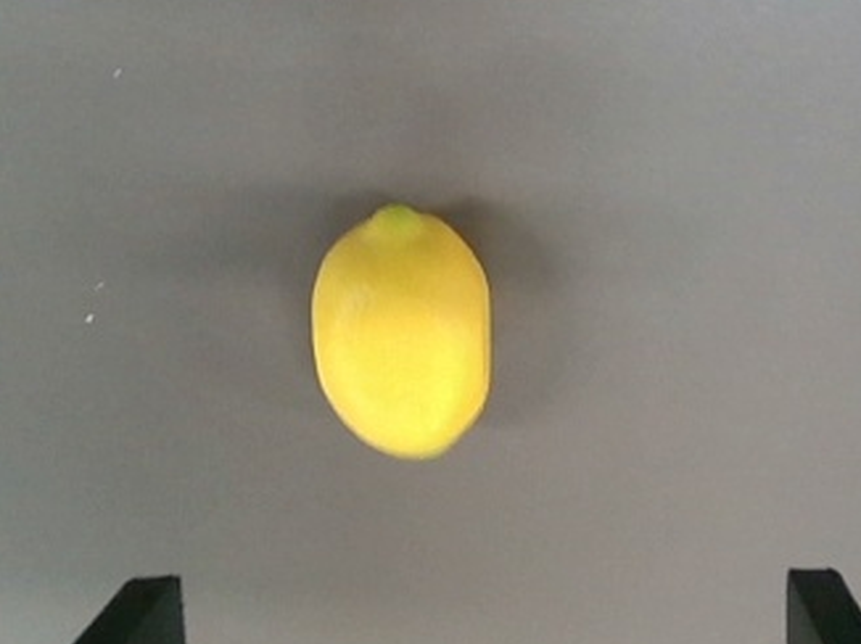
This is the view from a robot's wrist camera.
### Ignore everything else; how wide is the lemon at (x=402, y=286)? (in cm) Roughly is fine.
The breadth of the lemon at (x=402, y=286) is about 6 cm.

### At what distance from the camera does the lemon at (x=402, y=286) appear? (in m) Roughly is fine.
From the viewpoint of this photo, the lemon at (x=402, y=286) is 0.33 m away.

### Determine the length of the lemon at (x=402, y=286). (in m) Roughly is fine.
The length of the lemon at (x=402, y=286) is about 0.09 m.

